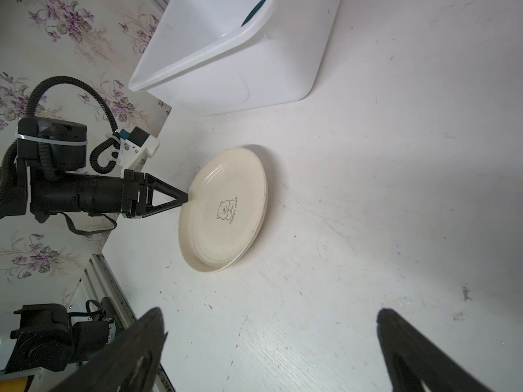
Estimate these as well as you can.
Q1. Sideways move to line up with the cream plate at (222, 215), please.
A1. 0.078 meters to the left

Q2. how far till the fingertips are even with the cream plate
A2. 0.258 meters

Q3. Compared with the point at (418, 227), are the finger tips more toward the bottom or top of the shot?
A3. bottom

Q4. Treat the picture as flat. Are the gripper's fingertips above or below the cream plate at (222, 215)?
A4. below

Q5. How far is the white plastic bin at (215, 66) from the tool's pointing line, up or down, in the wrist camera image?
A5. 0.102 meters up

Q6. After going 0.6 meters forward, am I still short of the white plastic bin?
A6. no

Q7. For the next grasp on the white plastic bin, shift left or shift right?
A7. left

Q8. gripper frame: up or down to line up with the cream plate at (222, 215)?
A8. down

